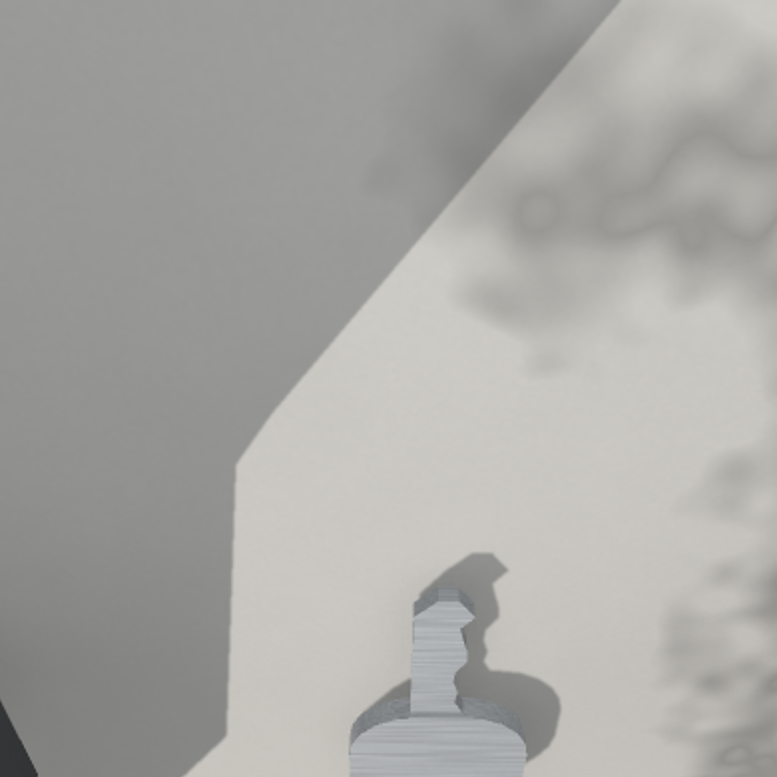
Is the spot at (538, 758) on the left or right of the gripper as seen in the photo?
right
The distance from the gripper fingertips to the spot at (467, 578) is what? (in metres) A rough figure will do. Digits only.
0.02
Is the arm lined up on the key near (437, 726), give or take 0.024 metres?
yes
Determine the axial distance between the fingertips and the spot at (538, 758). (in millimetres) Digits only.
13
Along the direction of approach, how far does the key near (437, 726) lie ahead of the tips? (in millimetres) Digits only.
9
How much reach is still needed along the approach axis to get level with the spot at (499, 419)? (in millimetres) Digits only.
11
